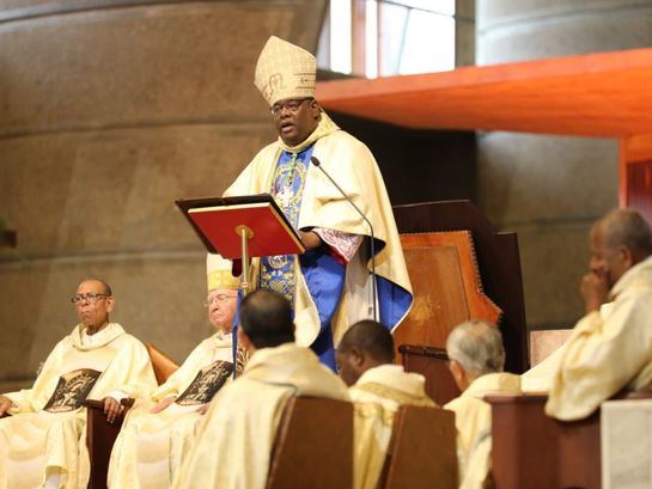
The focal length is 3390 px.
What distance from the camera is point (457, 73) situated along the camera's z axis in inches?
861

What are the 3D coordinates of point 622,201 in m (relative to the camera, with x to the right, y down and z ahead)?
(2.19, -0.32, 25.03)

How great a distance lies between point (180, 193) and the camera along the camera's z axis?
23.2m

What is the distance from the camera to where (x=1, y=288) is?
24.0m

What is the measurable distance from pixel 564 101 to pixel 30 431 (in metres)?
7.37

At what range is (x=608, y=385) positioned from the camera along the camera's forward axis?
994 cm

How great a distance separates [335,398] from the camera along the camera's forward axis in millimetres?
10620

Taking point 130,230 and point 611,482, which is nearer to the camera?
point 611,482

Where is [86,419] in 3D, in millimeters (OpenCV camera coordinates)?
(-1105, 806, 15673)

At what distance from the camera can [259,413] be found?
10.4 metres

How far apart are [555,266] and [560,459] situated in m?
16.9

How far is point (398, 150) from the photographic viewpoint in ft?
85.7

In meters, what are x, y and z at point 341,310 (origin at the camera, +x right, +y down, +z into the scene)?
(0.06, 0.27, 13.95)

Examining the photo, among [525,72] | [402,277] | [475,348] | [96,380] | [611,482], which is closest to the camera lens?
[611,482]

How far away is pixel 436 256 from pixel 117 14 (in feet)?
26.7

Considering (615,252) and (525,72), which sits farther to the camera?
(525,72)

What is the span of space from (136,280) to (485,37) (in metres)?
5.77

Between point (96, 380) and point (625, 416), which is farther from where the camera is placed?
point (96, 380)

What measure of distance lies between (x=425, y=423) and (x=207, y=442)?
0.73 metres

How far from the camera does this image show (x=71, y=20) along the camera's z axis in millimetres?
23892

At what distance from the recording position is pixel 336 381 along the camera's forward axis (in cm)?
1071

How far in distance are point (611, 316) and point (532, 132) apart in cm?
1475

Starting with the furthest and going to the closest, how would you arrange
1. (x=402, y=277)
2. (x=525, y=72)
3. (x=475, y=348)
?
(x=525, y=72), (x=402, y=277), (x=475, y=348)
